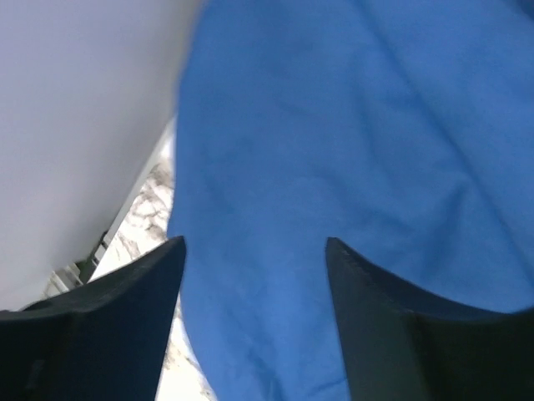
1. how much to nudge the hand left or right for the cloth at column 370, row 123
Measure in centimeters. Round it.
right 7
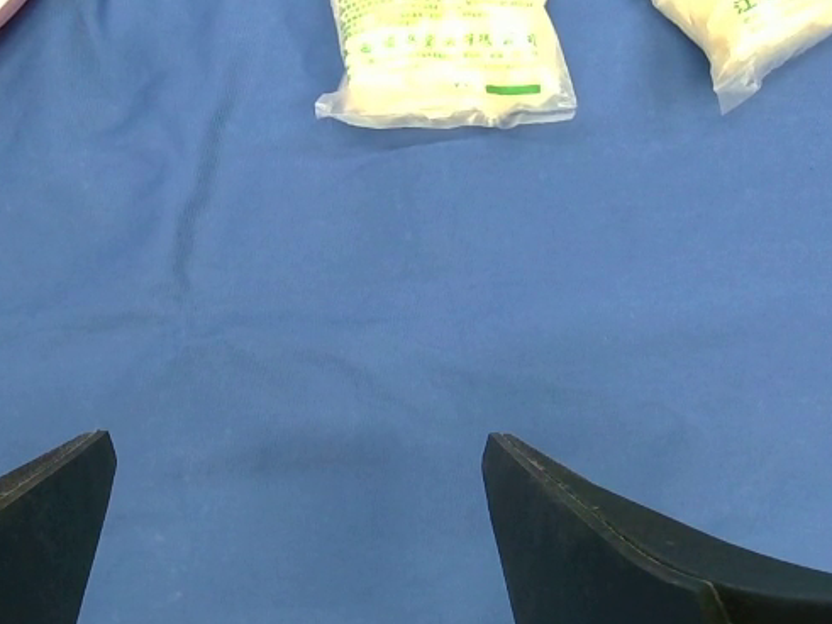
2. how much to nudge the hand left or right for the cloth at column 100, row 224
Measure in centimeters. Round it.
left 8
